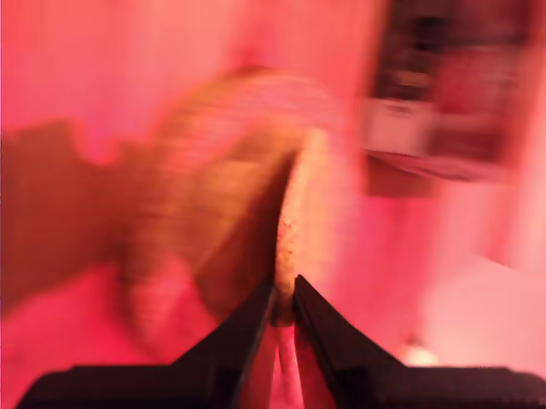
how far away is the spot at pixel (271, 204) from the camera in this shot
18.1 cm
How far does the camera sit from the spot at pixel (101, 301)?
18.0 cm
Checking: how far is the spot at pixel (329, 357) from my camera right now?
8.2 cm
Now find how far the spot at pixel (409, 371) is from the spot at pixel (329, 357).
2.7 cm
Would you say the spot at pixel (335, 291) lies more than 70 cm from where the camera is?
no
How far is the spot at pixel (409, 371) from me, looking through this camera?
5.7 cm
